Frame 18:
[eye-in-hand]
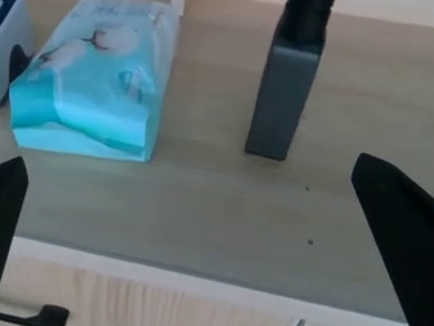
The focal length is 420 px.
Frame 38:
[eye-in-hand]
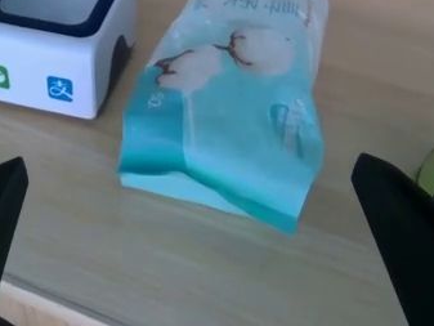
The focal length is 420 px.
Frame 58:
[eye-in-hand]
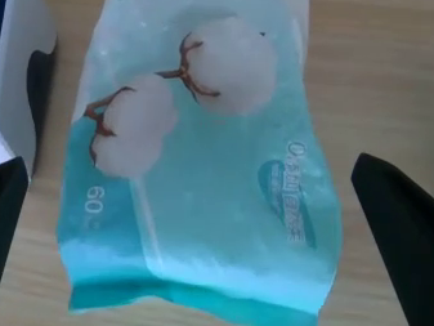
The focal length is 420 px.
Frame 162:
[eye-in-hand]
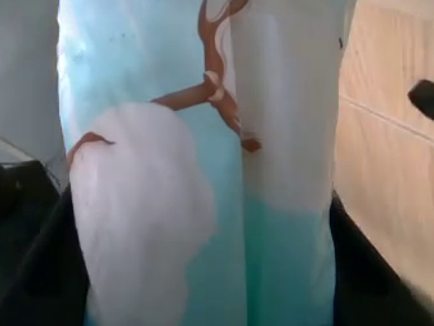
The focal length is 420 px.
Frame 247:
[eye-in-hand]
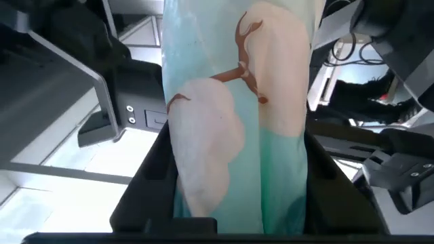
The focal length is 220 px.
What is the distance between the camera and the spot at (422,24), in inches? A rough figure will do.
Measured from the camera, the spot at (422,24) is 16 in away.

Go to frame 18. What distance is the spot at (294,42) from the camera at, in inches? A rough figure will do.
From the lens, the spot at (294,42) is about 12 in away.

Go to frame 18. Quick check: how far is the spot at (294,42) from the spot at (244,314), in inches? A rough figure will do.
Between the spot at (294,42) and the spot at (244,314), the distance is 7 in.

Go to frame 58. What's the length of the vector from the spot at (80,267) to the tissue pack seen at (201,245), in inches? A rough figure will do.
The straight-line distance between the spot at (80,267) and the tissue pack seen at (201,245) is 2 in.

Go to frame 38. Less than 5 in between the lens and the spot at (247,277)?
nope

